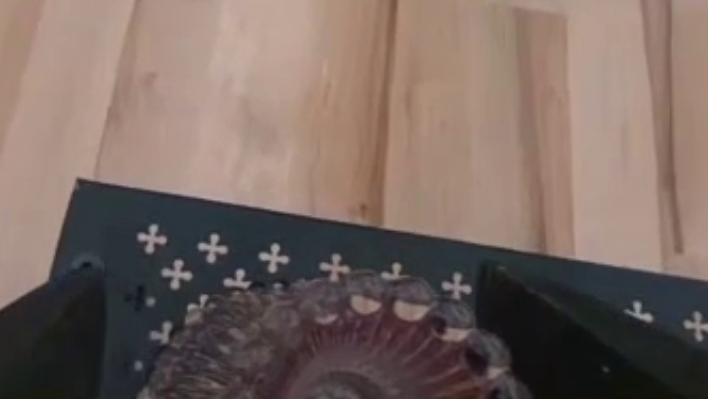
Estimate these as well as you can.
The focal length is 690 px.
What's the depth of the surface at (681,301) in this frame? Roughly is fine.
21 centimeters.
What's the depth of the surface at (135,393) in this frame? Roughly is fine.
17 centimeters.
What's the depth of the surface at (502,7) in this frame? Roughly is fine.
39 centimeters.
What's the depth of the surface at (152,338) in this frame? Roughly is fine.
17 centimeters.
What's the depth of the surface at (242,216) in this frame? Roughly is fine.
19 centimeters.
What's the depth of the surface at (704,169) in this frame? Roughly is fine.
38 centimeters.
